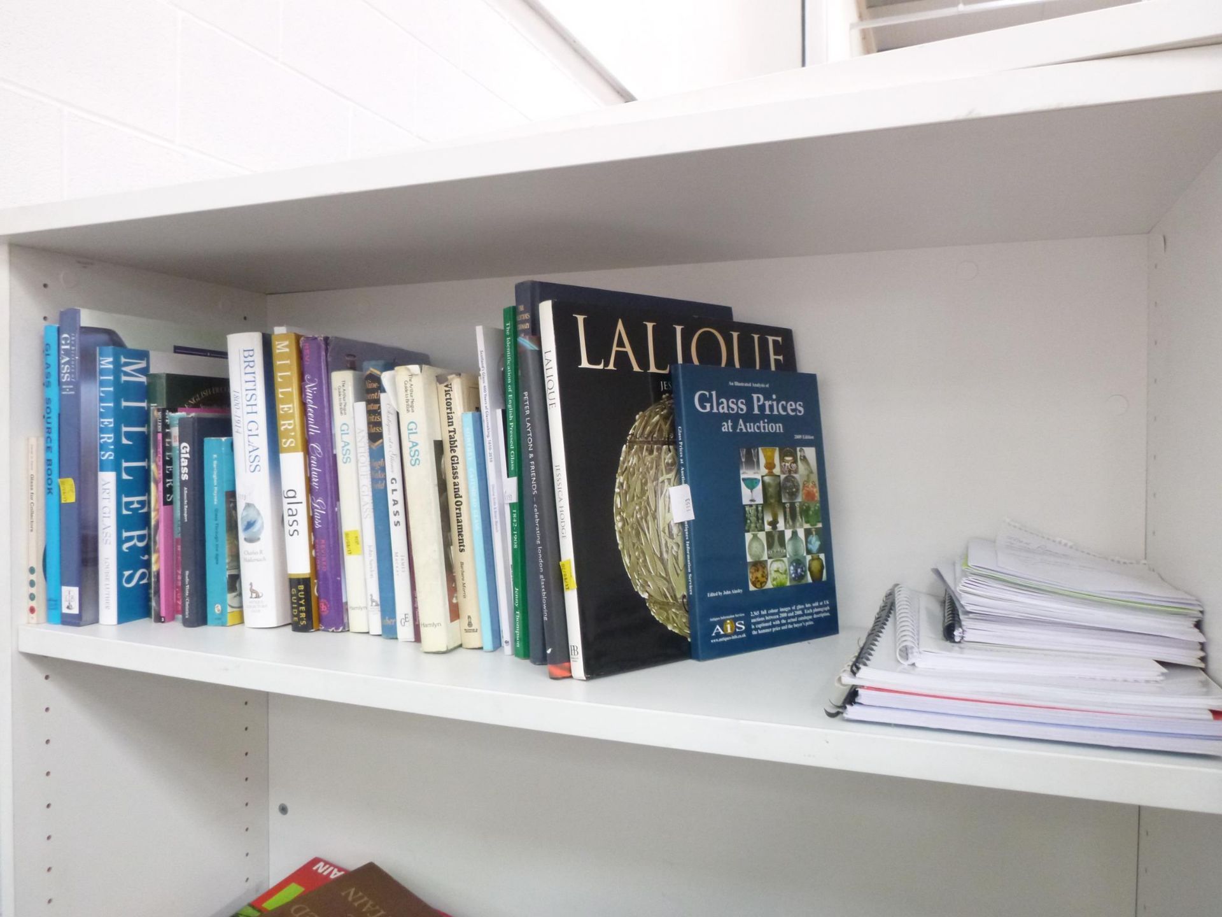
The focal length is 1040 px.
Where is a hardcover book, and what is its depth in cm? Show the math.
Position in the image: (628, 470)
Edge pixels: (606, 672), (643, 312)
Size in the image = √((643 − 606)² + (672 − 312)²) = 362 px
True size ≈ 30.5 cm
Depth = focal length × true size ÷ size in the image = 1040 × 30.5 ÷ 362 = 87.6 cm
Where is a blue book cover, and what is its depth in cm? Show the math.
Position in the image: (50, 465)
Edge pixels: (50, 325), (53, 621)
Size in the image = √((53 − 50)² + (621 − 325)²) = 296 px
True size ≈ 28.9 cm
Depth = focal length × true size ÷ size in the image = 1040 × 28.9 ÷ 296 = 101.5 cm
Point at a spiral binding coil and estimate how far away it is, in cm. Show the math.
Position in the image: (862, 657)
Edge pixels: (831, 716), (897, 583)
Size in the image = √((897 − 831)² + (716 − 583)²) = 148 px
True size ≈ 11.1 cm
Depth = focal length × true size ÷ size in the image = 1040 × 11.1 ÷ 148 = 78.0 cm
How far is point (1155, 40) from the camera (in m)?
0.623
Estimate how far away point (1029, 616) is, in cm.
77.4
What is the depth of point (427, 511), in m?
0.942
